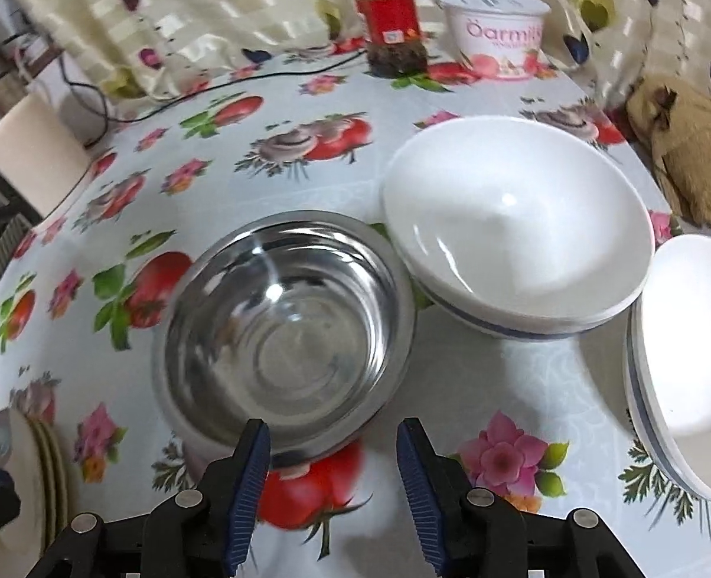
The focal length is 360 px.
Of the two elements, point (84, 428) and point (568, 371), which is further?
point (84, 428)

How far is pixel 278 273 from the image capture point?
0.186 metres

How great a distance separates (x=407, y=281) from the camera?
0.150m

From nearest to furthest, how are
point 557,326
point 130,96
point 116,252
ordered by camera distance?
1. point 557,326
2. point 116,252
3. point 130,96

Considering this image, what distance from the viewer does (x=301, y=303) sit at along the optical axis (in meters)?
0.187

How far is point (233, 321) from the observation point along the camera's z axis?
0.604 feet

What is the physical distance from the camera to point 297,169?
0.900 ft

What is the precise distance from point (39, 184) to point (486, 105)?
53.4 cm

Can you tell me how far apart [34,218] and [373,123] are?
1.524ft

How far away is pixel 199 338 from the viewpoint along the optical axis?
17.5 cm

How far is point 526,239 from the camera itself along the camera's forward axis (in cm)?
15.1

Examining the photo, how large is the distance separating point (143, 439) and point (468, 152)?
0.235 m

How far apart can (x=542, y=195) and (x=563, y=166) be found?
18mm

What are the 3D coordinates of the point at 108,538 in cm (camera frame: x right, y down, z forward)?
(-5.5, 5.5, 5.3)

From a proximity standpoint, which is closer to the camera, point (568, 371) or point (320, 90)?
point (568, 371)

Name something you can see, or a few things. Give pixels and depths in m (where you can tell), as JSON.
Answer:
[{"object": "brown bag", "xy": [709, 163]}, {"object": "red-lidded jar", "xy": [390, 22]}, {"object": "yoghurt tub", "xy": [499, 33]}, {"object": "blue band", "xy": [506, 330]}, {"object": "steel bowl", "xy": [284, 329], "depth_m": 0.185}]

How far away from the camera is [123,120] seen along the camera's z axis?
485 millimetres

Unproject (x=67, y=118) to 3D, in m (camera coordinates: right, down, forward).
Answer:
(-0.514, -0.341, 0.459)
